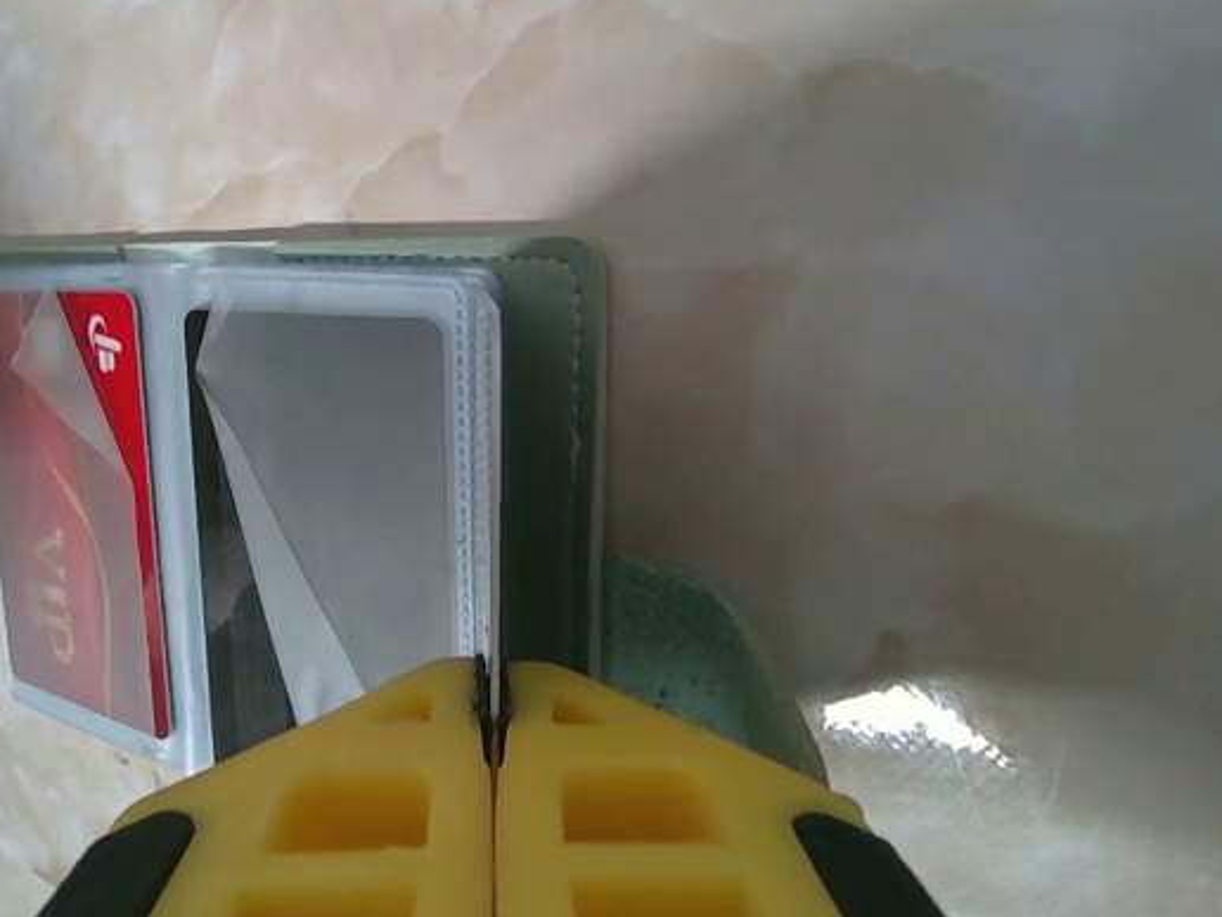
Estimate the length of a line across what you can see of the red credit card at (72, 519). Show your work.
Real size ≈ 8.5 cm
Edge pixels: (52, 293), (90, 708)
Apparent size = √((90 - 52)² + (708 - 293)²) = 417 px
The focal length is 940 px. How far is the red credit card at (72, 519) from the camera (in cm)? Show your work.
Distance from the camera = focal length · real size / apparent size = 940 · 8.5 / 417 = 19.2 cm
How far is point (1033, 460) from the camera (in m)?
0.095
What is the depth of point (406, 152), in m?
0.137
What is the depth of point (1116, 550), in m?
0.092
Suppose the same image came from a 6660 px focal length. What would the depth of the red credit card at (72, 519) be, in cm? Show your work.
Distance from the camera = focal length · real size / apparent size = 6660 · 8.5 / 417 = 135.8 cm
